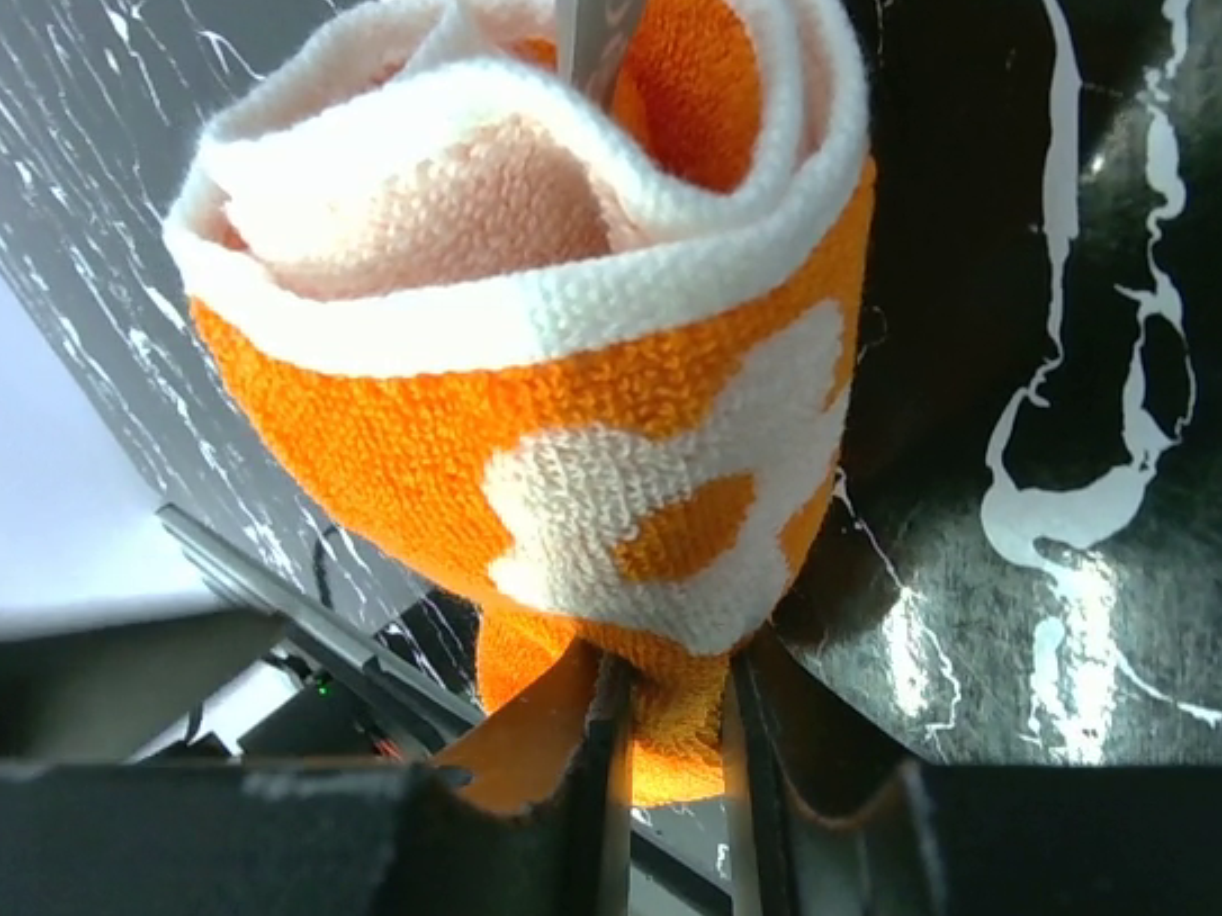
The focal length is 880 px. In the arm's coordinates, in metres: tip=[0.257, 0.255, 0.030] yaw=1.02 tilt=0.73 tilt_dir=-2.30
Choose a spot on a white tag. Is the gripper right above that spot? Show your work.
White tag: at (588, 34)
Going straight down, the gripper lands at: (761, 538)
Offset right in the image ≈ 0.002 m
Offset up in the image ≈ 0.093 m
Image right, in the arm's axes = (cos(yaw), sin(yaw)) = (cos(1.02), sin(1.02)) = (0.523, 0.852)
Image up, in the arm's axes = (-sin(yaw), cos(yaw)) = (-0.852, 0.523)
Move = offset right × image right + offset up × image up = 0.002 × (0.523, 0.852) + 0.093 × (-0.852, 0.523) = (-0.078, 0.050) m
Target = tip + move = (0.257, 0.255) + (-0.078, 0.050) = (0.179, 0.305) m
Distance to move = √((-0.078)² + 0.050²) = 0.093 m
Lined up (within 0.02 m)? 0.093 ≥ 0.02, so no
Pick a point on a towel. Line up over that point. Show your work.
Towel: at (534, 327)
Going straight down, the gripper lands at: (761, 538)
Offset right in the image ≈ 0.017 m (measured parallel to the ground, though from here the point appears left of the landing spot)
Offset up in the image ≈ 0.079 m
Image right, in the arm's axes = (cos(yaw), sin(yaw)) = (cos(1.02), sin(1.02)) = (0.523, 0.852)
Image up, in the arm's axes = (-sin(yaw), cos(yaw)) = (-0.852, 0.523)
Move = offset right × image right + offset up × image up = 0.017 × (0.523, 0.852) + 0.079 × (-0.852, 0.523) = (-0.058, 0.056) m
Target = tip + move = (0.257, 0.255) + (-0.058, 0.056) = (0.199, 0.311) m
Distance to move = √((-0.058)² + 0.056²) = 0.081 m
Lined up already (within 0.02 m)? 0.081 ≥ 0.02, so no
